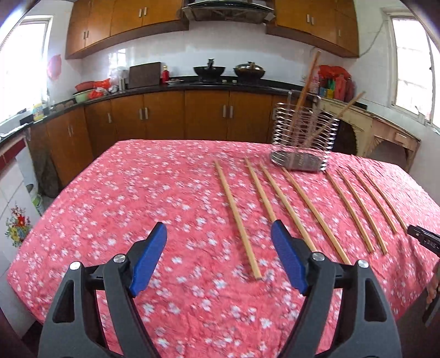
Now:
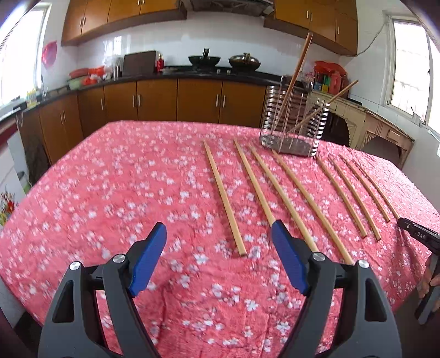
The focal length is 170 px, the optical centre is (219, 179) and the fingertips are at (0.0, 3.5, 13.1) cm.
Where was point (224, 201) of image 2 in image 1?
[239, 226]
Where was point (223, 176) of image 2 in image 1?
[236, 199]
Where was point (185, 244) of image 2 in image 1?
[205, 271]
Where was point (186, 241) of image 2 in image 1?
[205, 268]
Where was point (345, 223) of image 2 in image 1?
[353, 239]
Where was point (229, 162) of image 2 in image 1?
[241, 184]
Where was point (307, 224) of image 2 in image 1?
[317, 245]
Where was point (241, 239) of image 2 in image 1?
[256, 264]
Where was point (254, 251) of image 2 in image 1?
[268, 274]
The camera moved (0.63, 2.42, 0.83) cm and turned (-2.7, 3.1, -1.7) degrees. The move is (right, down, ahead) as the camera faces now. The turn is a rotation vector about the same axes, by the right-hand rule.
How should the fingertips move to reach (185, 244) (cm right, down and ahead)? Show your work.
Match in image 1: (205, 271)
Lens distortion: too large to triangulate
Depth by eye ≈ 15.2 cm
Right of the camera ≈ -3.3 cm
Down from the camera ≈ 6.2 cm
From the fingertips = (right, down, depth) - fingertips = (-3.3, 6.2, 15.2) - (0.0, 3.5, 13.1) = (-3.3, 2.7, 2.1) cm
Would the fingertips close on that exact spot? no
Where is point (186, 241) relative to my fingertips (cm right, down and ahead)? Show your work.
Match in image 1: (205, 268)
Lens distortion: too large to triangulate
Depth by eye ≈ 15.5 cm
Right of the camera ≈ -3.3 cm
Down from the camera ≈ 6.0 cm
From the fingertips = (right, down, depth) - fingertips = (-3.3, 6.0, 15.5) - (0.0, 3.5, 13.1) = (-3.3, 2.5, 2.4) cm
Would the fingertips close on that exact spot? no
